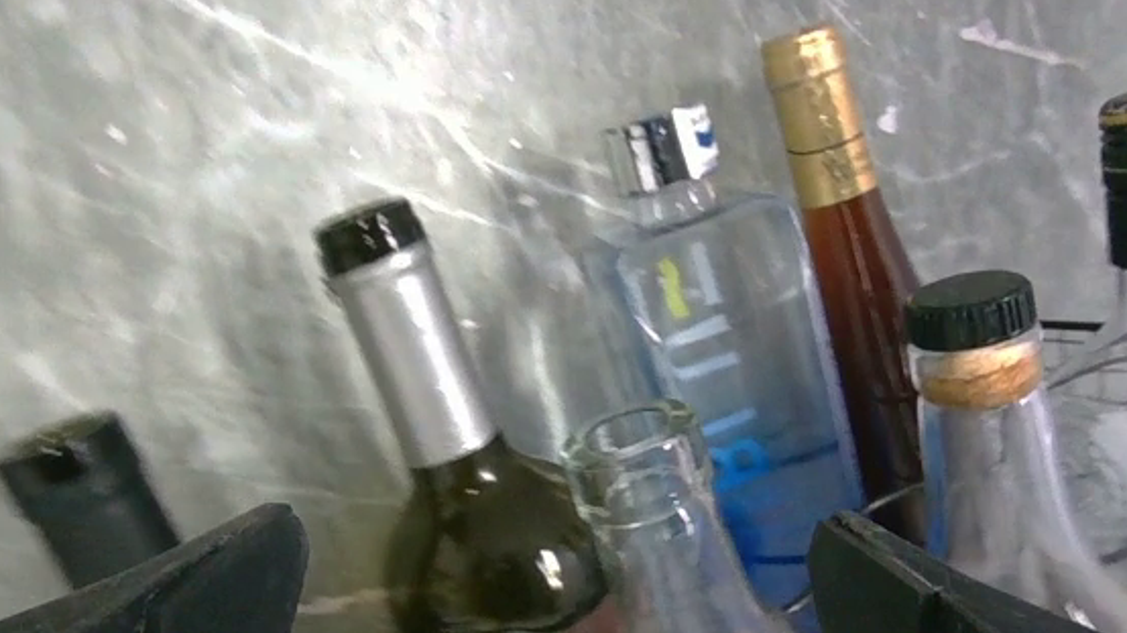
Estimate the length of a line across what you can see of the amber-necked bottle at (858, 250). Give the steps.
Physical size ≈ 17.5 cm
Opposite edges: (806, 29), (914, 482)
Size in the image = √((914 − 806)² + (482 − 29)²) = 466 px
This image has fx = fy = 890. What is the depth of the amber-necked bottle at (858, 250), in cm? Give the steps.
Distance from the camera = focal length × physical size / size in the image = 890 × 17.5 / 466 = 33.4 cm
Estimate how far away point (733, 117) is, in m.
0.357
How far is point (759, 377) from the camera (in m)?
0.284
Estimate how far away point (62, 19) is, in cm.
23.8
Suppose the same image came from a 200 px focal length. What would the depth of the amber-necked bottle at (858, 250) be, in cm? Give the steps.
Distance from the camera = focal length × physical size / size in the image = 200 × 17.5 / 466 = 7.5 cm
